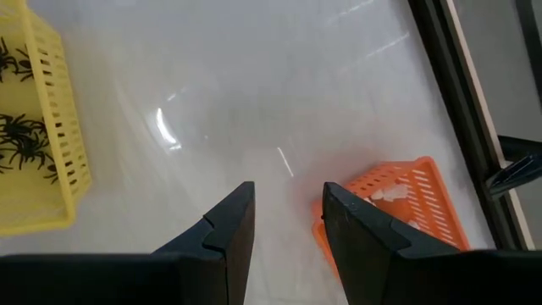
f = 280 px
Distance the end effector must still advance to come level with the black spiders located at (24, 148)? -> Roughly 0.11 m.
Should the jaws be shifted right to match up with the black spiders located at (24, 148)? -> No
